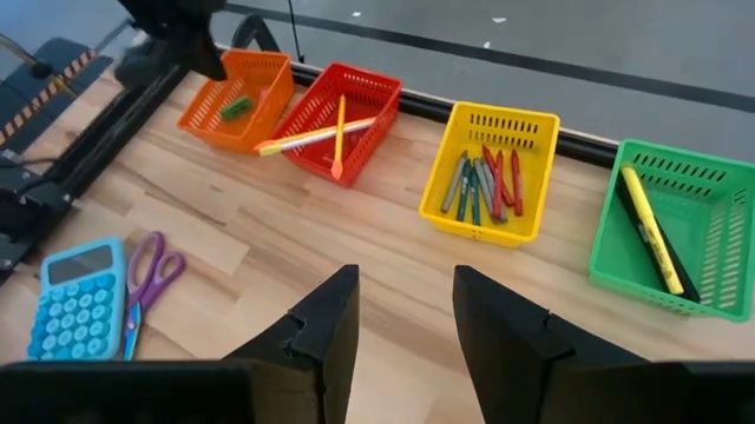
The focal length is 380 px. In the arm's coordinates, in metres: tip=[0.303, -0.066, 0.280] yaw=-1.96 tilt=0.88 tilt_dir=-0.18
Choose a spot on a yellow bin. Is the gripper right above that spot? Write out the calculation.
Yellow bin: pixel (501, 124)
Going straight down, the gripper lands at: (460, 377)
Gap right in the image: about 0.076 m
Gap up in the image: about 0.263 m
Image right, in the arm's axes = (cos(yaw), sin(yaw)) = (cos(-1.96), sin(-1.96)) = (-0.379, -0.925)
Image up, in the arm's axes = (-sin(yaw), cos(yaw)) = (0.925, -0.379)
Move = gap right * image right + gap up * image up = 0.076 * (-0.379, -0.925) + 0.263 * (0.925, -0.379) = (0.214, -0.170) m
Target = tip + move = (0.303, -0.066) + (0.214, -0.170) = (0.517, -0.236) m
Distance to move = sqrt(0.214^2 + (-0.170)^2) = 0.273 m
Lined up (within 0.02 m)? 0.273 >= 0.02, so no
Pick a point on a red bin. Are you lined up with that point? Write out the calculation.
Red bin: pixel (342, 118)
Going straight down, the gripper lands at: (460, 377)
Gap right in the image: about -0.114 m
Gap up in the image: about 0.305 m
Image right, in the arm's axes = (cos(yaw), sin(yaw)) = (cos(-1.96), sin(-1.96)) = (-0.379, -0.925)
Image up, in the arm's axes = (-sin(yaw), cos(yaw)) = (0.925, -0.379)
Move = gap right * image right + gap up * image up = -0.114 * (-0.379, -0.925) + 0.305 * (0.925, -0.379) = (0.325, -0.010) m
Target = tip + move = (0.303, -0.066) + (0.325, -0.010) = (0.628, -0.076) m
Distance to move = sqrt(0.325^2 + (-0.010)^2) = 0.325 m
Lined up (within 0.02 m)? 0.325 >= 0.02, so no
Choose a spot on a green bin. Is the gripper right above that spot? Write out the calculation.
Green bin: pixel (696, 187)
Going straight down, the gripper lands at: (460, 377)
Gap right in the image: about 0.249 m
Gap up in the image: about 0.167 m
Image right, in the arm's axes = (cos(yaw), sin(yaw)) = (cos(-1.96), sin(-1.96)) = (-0.379, -0.925)
Image up, in the arm's axes = (-sin(yaw), cos(yaw)) = (0.925, -0.379)
Move = gap right * image right + gap up * image up = 0.249 * (-0.379, -0.925) + 0.167 * (0.925, -0.379) = (0.060, -0.294) m
Target = tip + move = (0.303, -0.066) + (0.060, -0.294) = (0.363, -0.360) m
Distance to move = sqrt(0.060^2 + (-0.294)^2) = 0.300 m
Lined up (within 0.02 m)? 0.300 >= 0.02, so no
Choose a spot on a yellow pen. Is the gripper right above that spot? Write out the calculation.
Yellow pen: pixel (649, 230)
Going straight down, the gripper lands at: (460, 377)
Gap right in the image: about 0.190 m
Gap up in the image: about 0.122 m
Image right, in the arm's axes = (cos(yaw), sin(yaw)) = (cos(-1.96), sin(-1.96)) = (-0.379, -0.925)
Image up, in the arm's axes = (-sin(yaw), cos(yaw)) = (0.925, -0.379)
Move = gap right * image right + gap up * image up = 0.190 * (-0.379, -0.925) + 0.122 * (0.925, -0.379) = (0.041, -0.222) m
Target = tip + move = (0.303, -0.066) + (0.041, -0.222) = (0.344, -0.288) m
Distance to move = sqrt(0.041^2 + (-0.222)^2) = 0.226 m
Lined up (within 0.02 m)? 0.226 >= 0.02, so no
